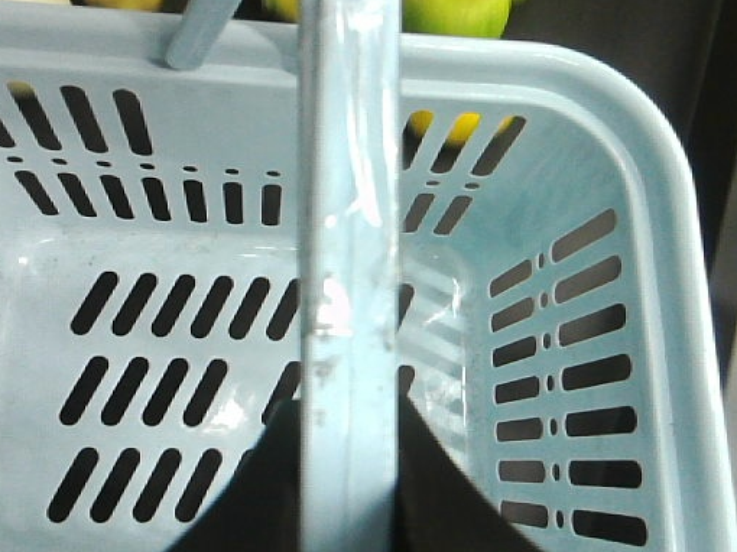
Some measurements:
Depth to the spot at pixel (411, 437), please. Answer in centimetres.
Roughly 10.0 centimetres.
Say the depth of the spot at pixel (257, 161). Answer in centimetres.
Roughly 27.5 centimetres.
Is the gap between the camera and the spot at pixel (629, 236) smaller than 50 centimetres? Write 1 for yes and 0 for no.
1
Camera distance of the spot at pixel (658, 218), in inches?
Roughly 9.1 inches.
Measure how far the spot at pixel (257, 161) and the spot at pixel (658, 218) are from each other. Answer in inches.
Roughly 5.7 inches.
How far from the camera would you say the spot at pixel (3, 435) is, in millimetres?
Roughly 310 millimetres.
